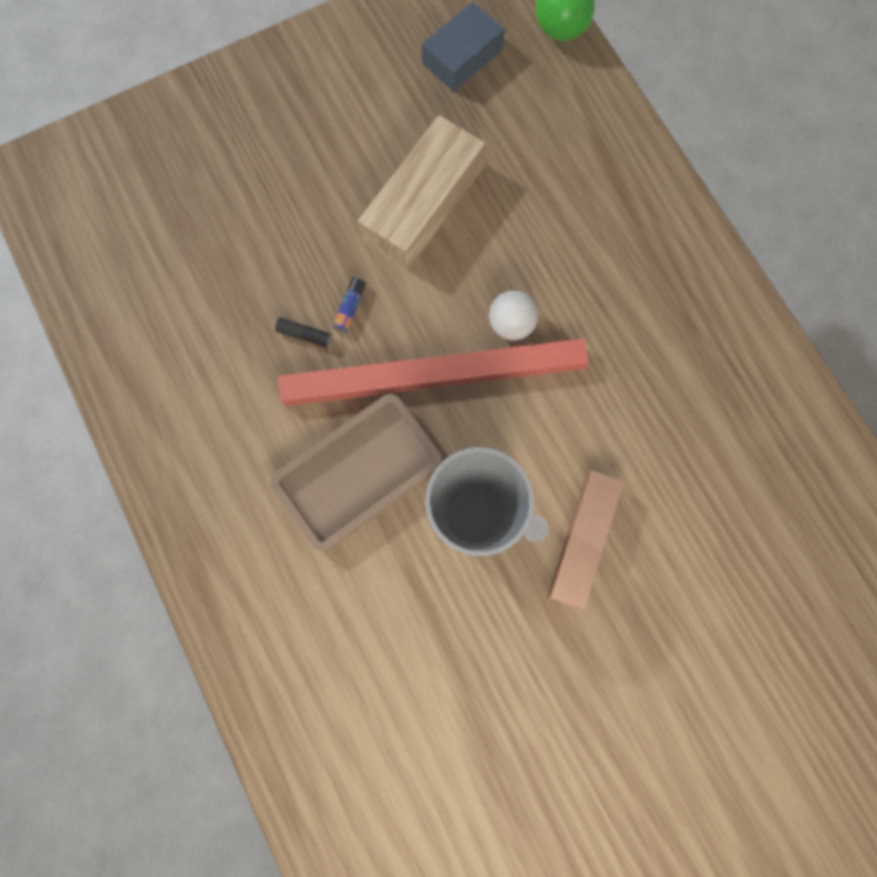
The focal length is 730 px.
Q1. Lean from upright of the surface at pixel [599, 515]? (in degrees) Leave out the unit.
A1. 90

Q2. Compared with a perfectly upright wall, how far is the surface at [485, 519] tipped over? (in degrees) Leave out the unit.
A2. 90

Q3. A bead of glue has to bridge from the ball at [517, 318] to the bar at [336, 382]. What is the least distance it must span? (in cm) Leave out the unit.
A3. 0.7

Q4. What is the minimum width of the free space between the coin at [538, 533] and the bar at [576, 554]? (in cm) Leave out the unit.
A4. 1.6

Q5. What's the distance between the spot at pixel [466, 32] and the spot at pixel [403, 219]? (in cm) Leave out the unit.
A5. 20.8

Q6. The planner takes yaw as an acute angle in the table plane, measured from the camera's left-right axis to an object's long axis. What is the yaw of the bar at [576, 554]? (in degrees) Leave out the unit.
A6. 70

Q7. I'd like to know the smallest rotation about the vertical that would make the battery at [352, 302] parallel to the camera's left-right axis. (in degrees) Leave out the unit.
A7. 70

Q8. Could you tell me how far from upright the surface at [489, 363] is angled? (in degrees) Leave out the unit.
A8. 90

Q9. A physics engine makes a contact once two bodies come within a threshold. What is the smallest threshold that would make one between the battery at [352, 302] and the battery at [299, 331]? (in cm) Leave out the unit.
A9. 0.6

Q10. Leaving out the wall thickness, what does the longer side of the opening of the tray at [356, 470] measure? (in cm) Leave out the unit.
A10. 11.7

